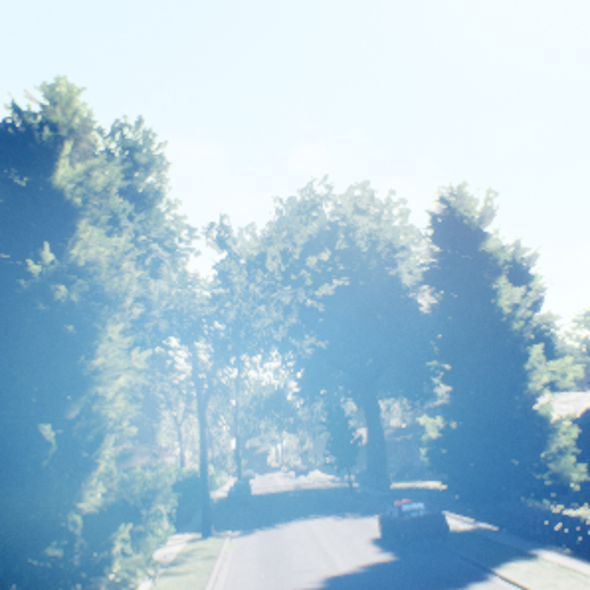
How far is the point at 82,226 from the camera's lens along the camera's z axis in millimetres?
18765

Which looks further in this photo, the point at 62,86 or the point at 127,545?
the point at 62,86

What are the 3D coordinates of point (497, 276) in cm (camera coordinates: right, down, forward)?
(953, -90, 3012)

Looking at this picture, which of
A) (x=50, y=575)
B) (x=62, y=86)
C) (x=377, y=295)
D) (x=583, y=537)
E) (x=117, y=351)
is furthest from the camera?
(x=377, y=295)

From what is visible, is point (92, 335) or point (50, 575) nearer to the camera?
point (50, 575)

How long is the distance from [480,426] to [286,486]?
173ft

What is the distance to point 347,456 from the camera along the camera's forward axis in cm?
5753

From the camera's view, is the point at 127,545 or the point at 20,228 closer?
the point at 127,545

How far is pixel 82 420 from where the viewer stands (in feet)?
57.8

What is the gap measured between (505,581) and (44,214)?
1727 centimetres

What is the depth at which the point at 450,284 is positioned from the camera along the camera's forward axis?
98.2ft

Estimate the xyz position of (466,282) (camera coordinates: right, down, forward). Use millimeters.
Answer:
(7960, -611, 29799)

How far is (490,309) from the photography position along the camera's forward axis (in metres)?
27.8

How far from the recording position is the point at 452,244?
3071 cm

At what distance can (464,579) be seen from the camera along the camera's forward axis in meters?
19.6

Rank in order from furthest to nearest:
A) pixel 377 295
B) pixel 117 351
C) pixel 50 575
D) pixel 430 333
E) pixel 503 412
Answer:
pixel 430 333, pixel 377 295, pixel 503 412, pixel 117 351, pixel 50 575

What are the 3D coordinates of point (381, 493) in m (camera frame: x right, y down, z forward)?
(7.04, 16.44, 53.22)

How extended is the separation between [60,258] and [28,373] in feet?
12.8

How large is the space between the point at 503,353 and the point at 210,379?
591 inches

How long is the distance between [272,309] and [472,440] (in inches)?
487

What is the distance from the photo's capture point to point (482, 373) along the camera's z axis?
92.4 feet

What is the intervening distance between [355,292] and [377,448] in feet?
62.5

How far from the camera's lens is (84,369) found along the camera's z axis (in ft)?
56.0
